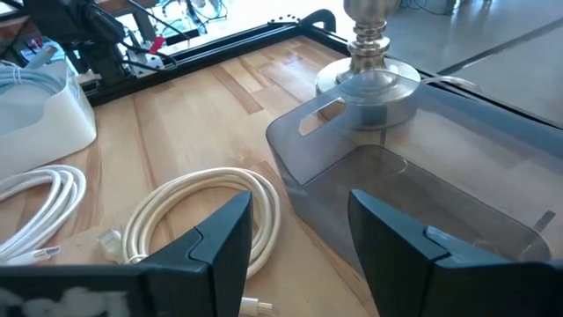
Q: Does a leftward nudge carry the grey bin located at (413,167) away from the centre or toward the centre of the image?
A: toward the centre
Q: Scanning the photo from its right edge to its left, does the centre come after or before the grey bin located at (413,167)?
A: after
